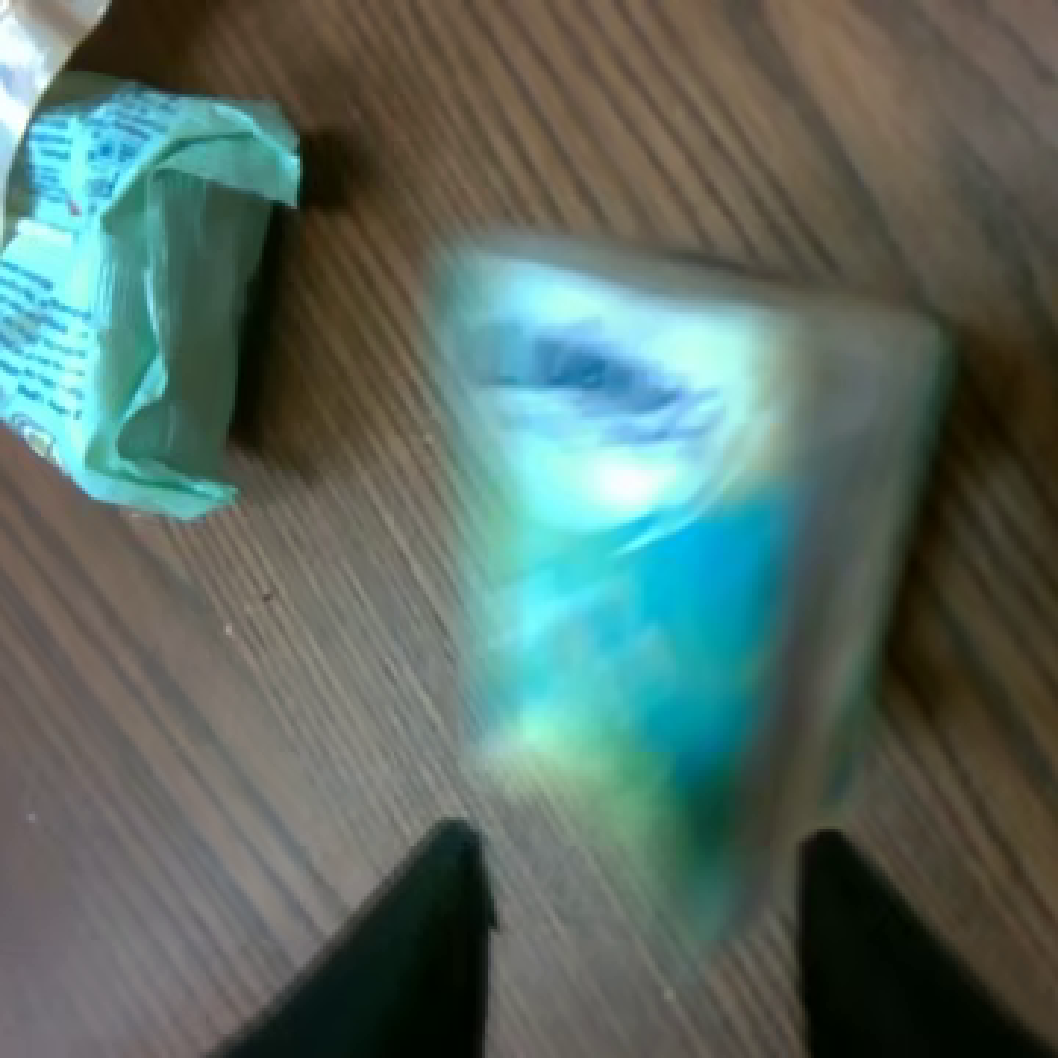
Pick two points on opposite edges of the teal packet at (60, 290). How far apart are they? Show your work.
True size ≈ 6.2 cm
Opposite edges: (29, 441), (105, 76)
Size in pixels = √((105 − 29)² + (441 − 76)²) = 373 px
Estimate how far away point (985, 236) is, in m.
0.133
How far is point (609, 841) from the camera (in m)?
0.166
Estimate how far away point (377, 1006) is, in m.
0.061
